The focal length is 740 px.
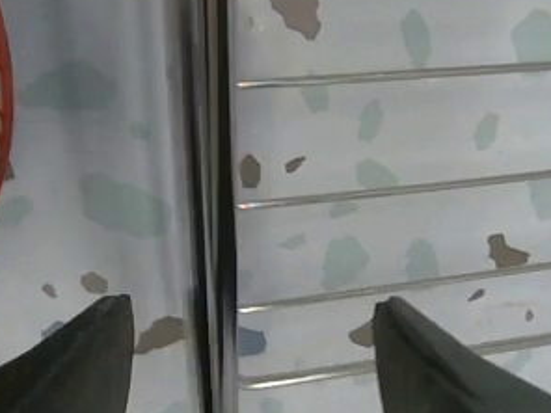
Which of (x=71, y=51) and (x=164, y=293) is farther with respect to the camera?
(x=164, y=293)

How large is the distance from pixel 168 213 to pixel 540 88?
4.27 inches

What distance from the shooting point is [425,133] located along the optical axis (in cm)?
20.4

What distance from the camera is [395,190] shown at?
0.696ft

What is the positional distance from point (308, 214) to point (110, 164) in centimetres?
5.8

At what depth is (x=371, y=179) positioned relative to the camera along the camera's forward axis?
208 millimetres

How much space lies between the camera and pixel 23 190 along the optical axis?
18.4 centimetres

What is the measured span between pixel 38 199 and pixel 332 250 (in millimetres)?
85

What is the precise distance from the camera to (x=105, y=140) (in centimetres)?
18.2

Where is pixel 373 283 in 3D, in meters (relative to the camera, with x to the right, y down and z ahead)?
(0.030, 0.024, 0.229)

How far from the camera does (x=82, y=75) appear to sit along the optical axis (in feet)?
0.565

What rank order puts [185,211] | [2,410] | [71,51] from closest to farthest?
[2,410]
[71,51]
[185,211]

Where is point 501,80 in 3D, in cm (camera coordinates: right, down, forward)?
(6.1, -3.4, 20.1)

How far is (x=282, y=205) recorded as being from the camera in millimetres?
205

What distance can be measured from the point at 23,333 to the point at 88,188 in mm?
51

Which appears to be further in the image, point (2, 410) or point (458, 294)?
point (458, 294)

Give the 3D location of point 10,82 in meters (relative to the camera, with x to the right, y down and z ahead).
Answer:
(-0.040, -0.019, 0.111)

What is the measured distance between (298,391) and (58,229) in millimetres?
102

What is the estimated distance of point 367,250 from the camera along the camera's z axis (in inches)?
8.72

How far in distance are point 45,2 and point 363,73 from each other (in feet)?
0.261

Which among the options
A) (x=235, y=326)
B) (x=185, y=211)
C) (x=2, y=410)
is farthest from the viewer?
(x=235, y=326)

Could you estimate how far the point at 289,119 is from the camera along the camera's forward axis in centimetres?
19.2
